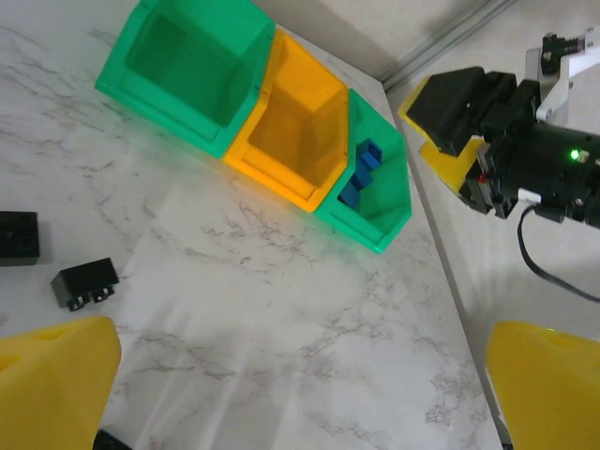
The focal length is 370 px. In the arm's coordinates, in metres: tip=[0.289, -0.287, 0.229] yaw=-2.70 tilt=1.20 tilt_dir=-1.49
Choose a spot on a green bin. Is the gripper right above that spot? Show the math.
Green bin: at (186, 65)
Spot straight below the gripper: (77, 396)
Offset right in the picture ≈ 0.008 m
Offset up in the picture ≈ 0.336 m
Picture right, in the arm's axes = (cos(yaw), sin(yaw)) = (cos(-2.70), sin(-2.70)) = (-0.904, -0.427)
Picture up, in the arm's axes = (-sin(yaw), cos(yaw)) = (0.427, -0.904)
Move = offset right × picture right + offset up × picture up = 0.008 × (-0.904, -0.427) + 0.336 × (0.427, -0.904) = (0.136, -0.307) m
New position = tip + move = (0.289, -0.287) + (0.136, -0.307) = (0.425, -0.594) m
Length of the move = √(0.136² + (-0.307)²) = 0.336 m
Lined up (within 0.02 m)? 0.336 ≥ 0.02, so no
